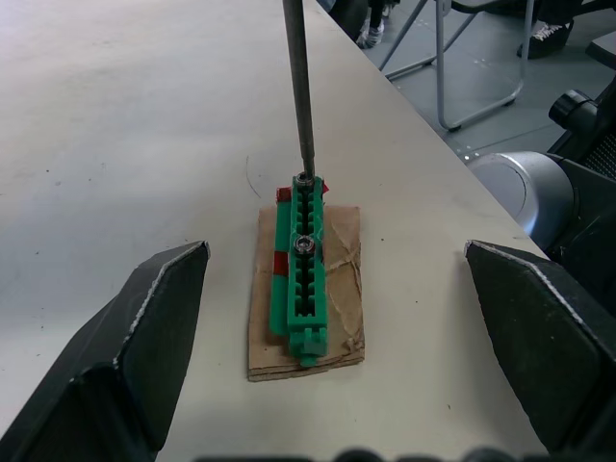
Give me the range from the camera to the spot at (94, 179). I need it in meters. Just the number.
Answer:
0.134
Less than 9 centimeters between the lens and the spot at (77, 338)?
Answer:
Yes.
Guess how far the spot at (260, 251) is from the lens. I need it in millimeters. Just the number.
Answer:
108
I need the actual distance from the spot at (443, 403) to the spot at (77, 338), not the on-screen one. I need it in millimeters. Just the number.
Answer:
74
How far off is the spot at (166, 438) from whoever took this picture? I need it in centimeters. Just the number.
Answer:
8.0
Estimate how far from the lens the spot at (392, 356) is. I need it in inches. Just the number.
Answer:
3.5
